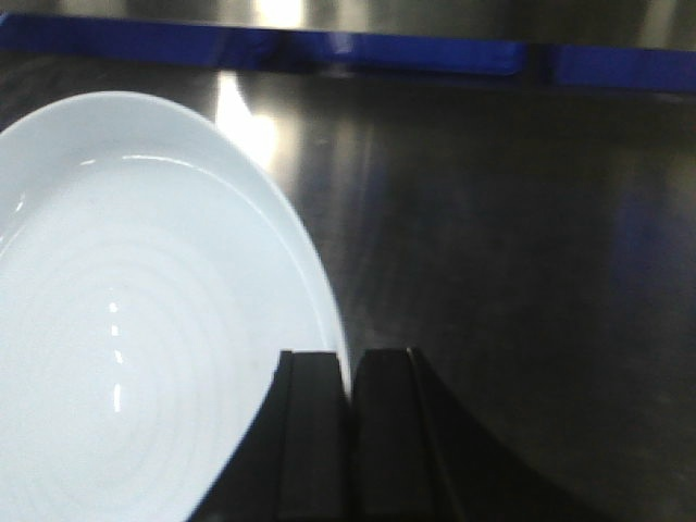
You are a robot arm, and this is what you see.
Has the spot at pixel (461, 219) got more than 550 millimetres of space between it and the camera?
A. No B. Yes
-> A
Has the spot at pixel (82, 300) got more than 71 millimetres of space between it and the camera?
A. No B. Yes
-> B
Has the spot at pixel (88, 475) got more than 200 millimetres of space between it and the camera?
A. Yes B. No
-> B
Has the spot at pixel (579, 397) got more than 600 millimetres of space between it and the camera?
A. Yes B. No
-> B
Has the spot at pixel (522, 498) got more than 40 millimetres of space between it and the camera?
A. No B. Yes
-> B
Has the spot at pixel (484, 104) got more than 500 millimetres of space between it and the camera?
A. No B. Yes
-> A
